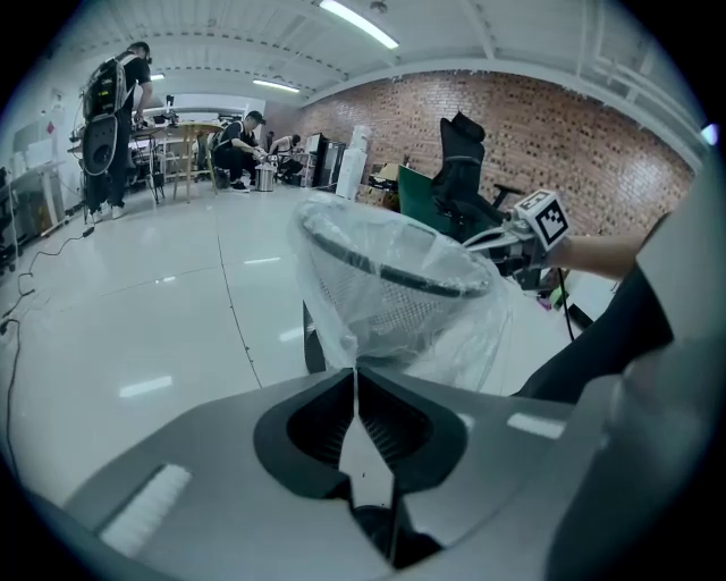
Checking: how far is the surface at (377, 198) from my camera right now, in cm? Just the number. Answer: 228.6
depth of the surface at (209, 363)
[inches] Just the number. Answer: 9.6
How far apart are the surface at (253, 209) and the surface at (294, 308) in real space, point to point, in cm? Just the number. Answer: 113.8
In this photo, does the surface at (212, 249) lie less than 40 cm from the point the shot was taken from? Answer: No
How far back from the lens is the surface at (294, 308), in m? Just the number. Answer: 0.422
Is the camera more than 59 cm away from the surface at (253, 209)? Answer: Yes
